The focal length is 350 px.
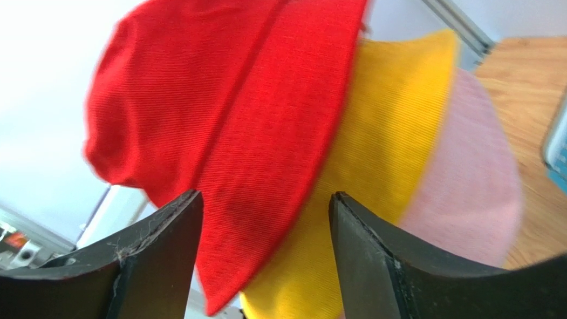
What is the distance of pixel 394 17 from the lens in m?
0.809

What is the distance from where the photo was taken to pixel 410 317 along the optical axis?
0.065 m

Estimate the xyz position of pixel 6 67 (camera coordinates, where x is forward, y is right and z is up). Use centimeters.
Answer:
(73.5, -62.2, 20.7)

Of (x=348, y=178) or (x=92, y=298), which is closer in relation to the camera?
(x=92, y=298)

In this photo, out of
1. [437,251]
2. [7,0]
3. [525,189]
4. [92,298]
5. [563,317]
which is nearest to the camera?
[563,317]

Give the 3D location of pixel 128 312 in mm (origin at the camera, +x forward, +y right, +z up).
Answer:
(72, -33, -33)

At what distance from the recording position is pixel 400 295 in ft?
0.229

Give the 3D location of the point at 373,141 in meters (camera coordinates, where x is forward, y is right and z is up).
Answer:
(0.148, 0.037, 0.008)

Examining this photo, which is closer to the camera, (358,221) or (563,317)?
(563,317)

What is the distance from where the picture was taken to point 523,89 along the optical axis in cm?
63.4

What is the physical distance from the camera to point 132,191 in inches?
19.91

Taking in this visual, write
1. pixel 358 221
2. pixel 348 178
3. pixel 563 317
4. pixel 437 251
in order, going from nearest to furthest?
pixel 563 317
pixel 437 251
pixel 358 221
pixel 348 178

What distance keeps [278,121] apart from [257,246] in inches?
2.16

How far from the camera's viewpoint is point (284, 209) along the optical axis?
14.6 centimetres

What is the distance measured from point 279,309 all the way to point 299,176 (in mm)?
62

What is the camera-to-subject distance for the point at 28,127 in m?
0.784

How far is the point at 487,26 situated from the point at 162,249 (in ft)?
2.922

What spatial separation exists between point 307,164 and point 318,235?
0.103 ft

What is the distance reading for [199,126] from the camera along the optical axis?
0.162m

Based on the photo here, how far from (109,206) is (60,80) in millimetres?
429

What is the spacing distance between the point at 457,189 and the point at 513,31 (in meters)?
0.740

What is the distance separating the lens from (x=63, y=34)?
725 mm

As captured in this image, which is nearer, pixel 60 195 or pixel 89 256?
pixel 89 256
